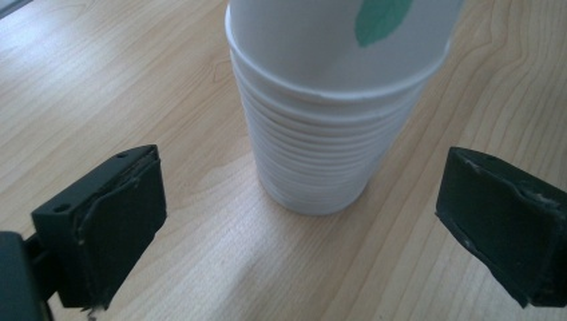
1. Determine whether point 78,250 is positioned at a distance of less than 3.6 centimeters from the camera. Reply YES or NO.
NO
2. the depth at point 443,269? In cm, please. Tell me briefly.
In this image, the depth of point 443,269 is roughly 16 centimeters.
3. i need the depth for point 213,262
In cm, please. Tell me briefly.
The estimated depth of point 213,262 from the camera is 16 centimeters.
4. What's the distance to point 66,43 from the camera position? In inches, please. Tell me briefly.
The camera sees point 66,43 at a depth of 10 inches.
